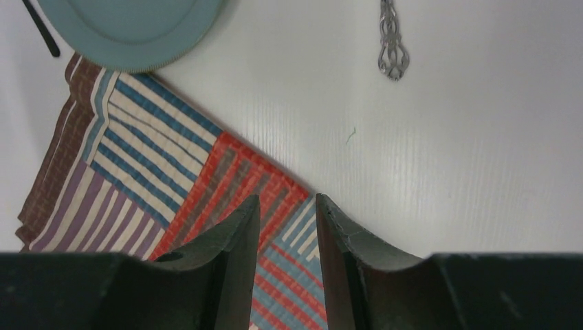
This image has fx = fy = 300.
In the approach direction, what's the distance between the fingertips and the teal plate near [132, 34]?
approx. 20.6 centimeters
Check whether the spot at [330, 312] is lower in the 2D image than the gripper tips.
yes
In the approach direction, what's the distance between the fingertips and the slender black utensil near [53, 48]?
approx. 22.7 centimeters
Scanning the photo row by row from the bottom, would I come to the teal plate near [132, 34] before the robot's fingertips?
no
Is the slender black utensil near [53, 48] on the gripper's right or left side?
left
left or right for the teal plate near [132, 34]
left
